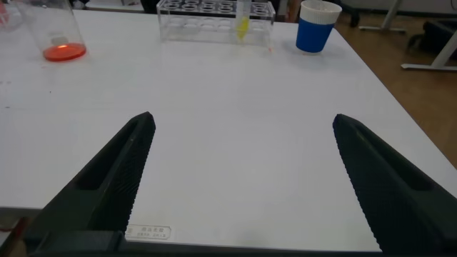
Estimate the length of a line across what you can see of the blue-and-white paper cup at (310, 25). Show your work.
True span ≈ 6.3 cm
Opposite edges: (299, 24), (331, 28)
Span in the image = √((331 − 299)² + (28 − 24)²) = 32 px
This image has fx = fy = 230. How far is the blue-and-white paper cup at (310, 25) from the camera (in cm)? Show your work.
Depth = focal length × true span / span in the image = 230 × 6.3 / 32 = 45.3 cm
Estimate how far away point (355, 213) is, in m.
0.233
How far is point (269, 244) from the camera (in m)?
0.206
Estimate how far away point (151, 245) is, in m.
0.202
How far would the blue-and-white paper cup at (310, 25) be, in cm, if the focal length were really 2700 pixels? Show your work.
Depth = focal length × true span / span in the image = 2700 × 6.3 / 32 = 531.6 cm
